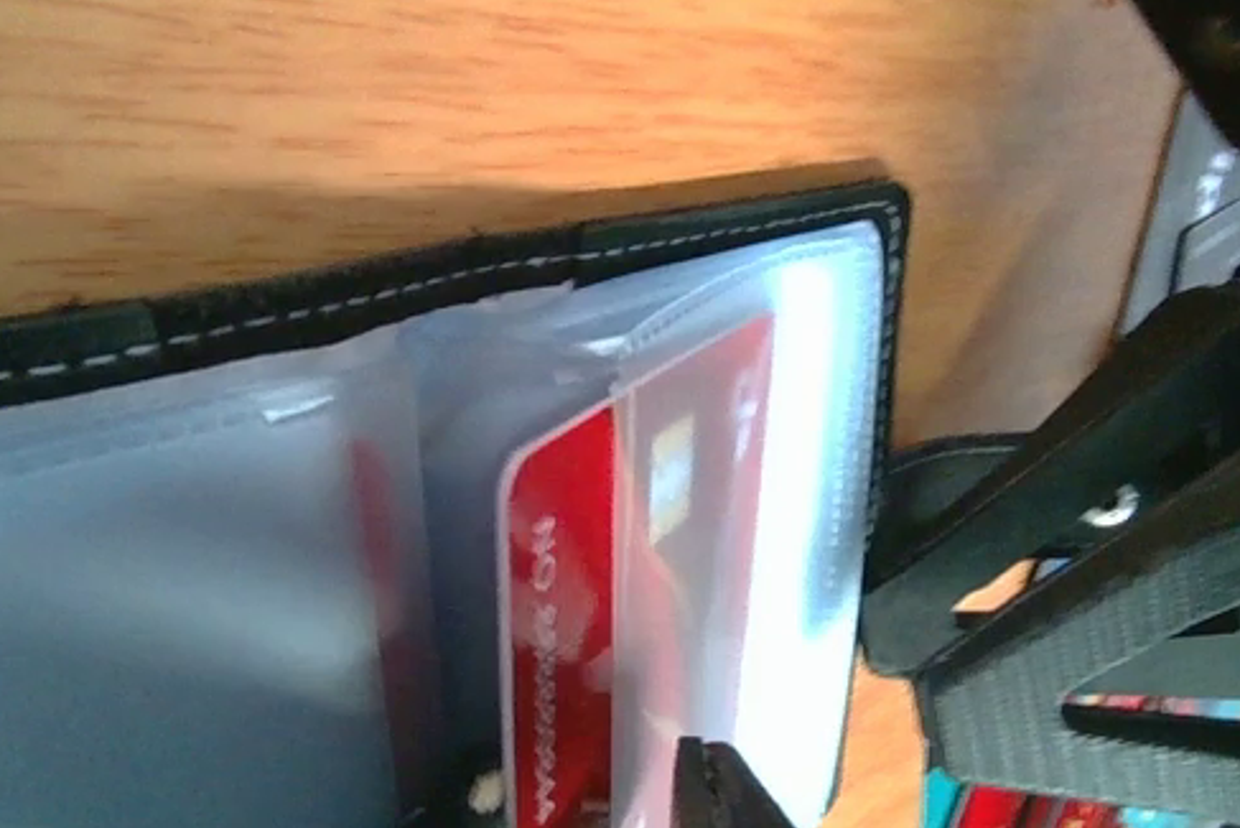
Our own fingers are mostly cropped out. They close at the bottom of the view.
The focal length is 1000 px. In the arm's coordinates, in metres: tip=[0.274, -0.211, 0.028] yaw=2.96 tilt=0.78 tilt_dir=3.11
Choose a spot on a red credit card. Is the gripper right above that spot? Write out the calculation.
Red credit card: at (569, 656)
Where the gripper would land: (596, 796)
Error right in the picture ≈ -0.004 m
Error up in the picture ≈ 0.018 m
Picture right, in the arm's axes = (cos(yaw), sin(yaw)) = (cos(2.96), sin(2.96)) = (-0.984, 0.181)
Picture up, in the arm's axes = (-sin(yaw), cos(yaw)) = (-0.181, -0.984)
Move = error right * picture right + error up * picture up = -0.004 * (-0.984, 0.181) + 0.018 * (-0.181, -0.984) = (0.001, -0.018) m
Goal = tip + move = (0.274, -0.211) + (0.001, -0.018) = (0.275, -0.229) m
Distance to move = sqrt(0.001^2 + (-0.018)^2) = 0.018 m
Lined up (within 0.02 m)? 0.018 < 0.02, so yes
